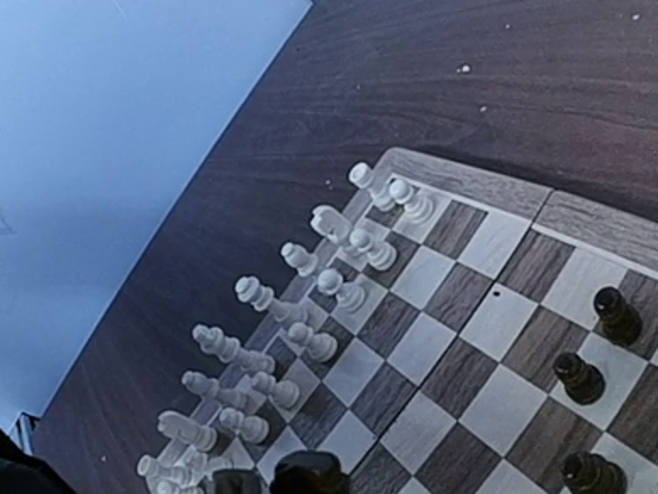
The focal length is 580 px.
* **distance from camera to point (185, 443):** 14.2 in
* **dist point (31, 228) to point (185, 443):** 16.5 in
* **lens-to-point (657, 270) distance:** 8.2 in
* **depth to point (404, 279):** 12.1 in
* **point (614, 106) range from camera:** 11.6 in
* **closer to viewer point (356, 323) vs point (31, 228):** point (356, 323)
